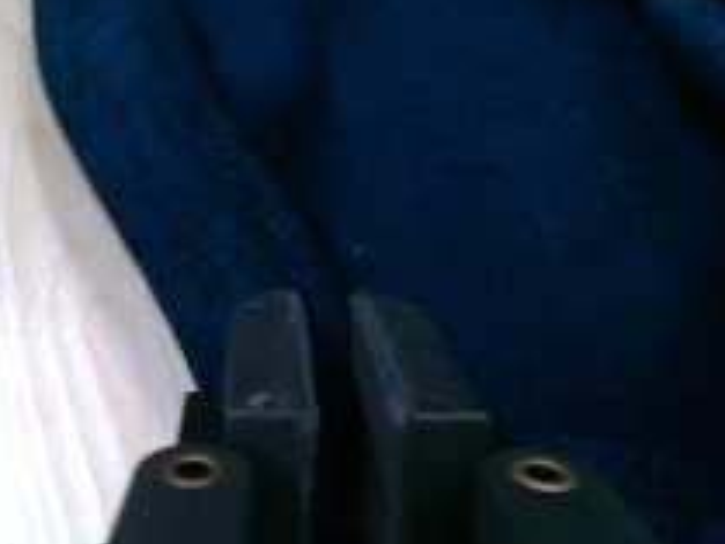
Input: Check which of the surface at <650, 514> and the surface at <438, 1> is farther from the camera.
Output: The surface at <438, 1>, by depth.
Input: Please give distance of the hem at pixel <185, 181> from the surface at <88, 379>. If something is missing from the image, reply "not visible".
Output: Roughly 43mm.
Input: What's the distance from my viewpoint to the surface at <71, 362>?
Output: The depth is 140mm.
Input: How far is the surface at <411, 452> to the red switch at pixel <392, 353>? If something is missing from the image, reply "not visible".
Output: not visible
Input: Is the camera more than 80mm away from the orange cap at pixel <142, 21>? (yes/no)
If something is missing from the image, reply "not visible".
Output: not visible
